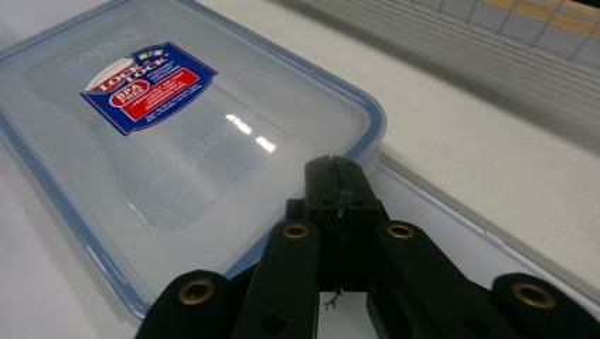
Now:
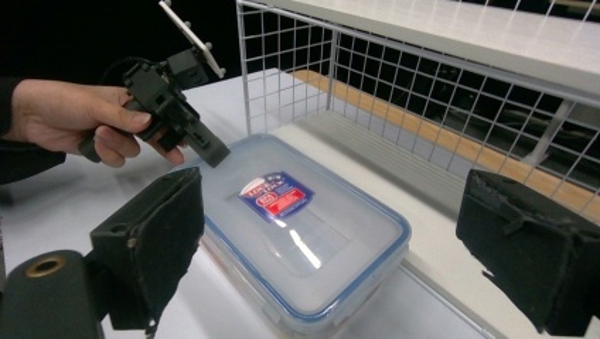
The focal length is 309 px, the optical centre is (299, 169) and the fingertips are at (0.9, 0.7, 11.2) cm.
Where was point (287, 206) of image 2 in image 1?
[164, 102]
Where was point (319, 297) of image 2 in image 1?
[207, 263]
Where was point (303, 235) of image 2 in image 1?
[189, 146]
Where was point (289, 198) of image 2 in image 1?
[169, 87]
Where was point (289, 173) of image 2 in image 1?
[179, 43]
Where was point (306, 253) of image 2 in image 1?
[191, 177]
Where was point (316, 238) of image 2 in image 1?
[217, 144]
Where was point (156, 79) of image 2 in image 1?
out of view
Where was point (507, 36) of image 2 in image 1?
out of view
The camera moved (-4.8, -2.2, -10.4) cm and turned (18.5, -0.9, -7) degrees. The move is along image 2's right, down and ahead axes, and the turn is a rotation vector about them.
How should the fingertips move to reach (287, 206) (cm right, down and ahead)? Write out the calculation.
In image 1: (164, 102)
Lens distortion: small
Corrected for the turn = (164, 102) rotated by (-18.5, 0.9, 7) degrees = (176, 188)
Disparity in x = 176 - 287 = -111 px
Pixels from centre = 176 - 299 = -123 px
Depth = (focal length * move right - pixels from centre * move ahead) / disparity = (309 * (-4.8) - (-123) * (-10.4)) / (-111) = (-1483.2 - 1279.2) / (-111) = -2762.4 / (-111) = 24.9 cm
Right of the camera = (x - centre x) * depth / focal length = (287 - 299) * 24.9 / 309 = -1.0 cm
Down from the camera = (y - centre y) * depth / focal length = (206 - 169) * 24.9 / 309 = 3.0 cm
From the fingertips = (right, down, depth) - fingertips = (-1.0, 3.0, 24.9) - (0.9, 0.7, 11.2) = (-1.9, 2.3, 13.7) cm
Between the fingers? no
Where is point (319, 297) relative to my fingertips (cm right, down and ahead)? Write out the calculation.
In image 1: (207, 263)
Lens distortion: small
Corrected for the turn = (207, 263) rotated by (-18.5, 0.9, 7) degrees = (178, 373)
Disparity in x = 178 - 319 = -141 px
Pixels from centre = 178 - 299 = -121 px
Depth = (focal length * move right - pixels from centre * move ahead) / disparity = (309 * (-4.8) - (-121) * (-10.4)) / (-141) = (-1483.2 - 1258.4) / (-141) = -2741.6 / (-141) = 19.4 cm
Right of the camera = (x - centre x) * depth / focal length = (319 - 299) * 19.4 / 309 = 1.3 cm
Down from the camera = (y - centre y) * depth / focal length = (297 - 169) * 19.4 / 309 = 8.0 cm
From the fingertips = (right, down, depth) - fingertips = (1.3, 8.0, 19.4) - (0.9, 0.7, 11.2) = (0.4, 7.3, 8.2) cm
Between the fingers? no
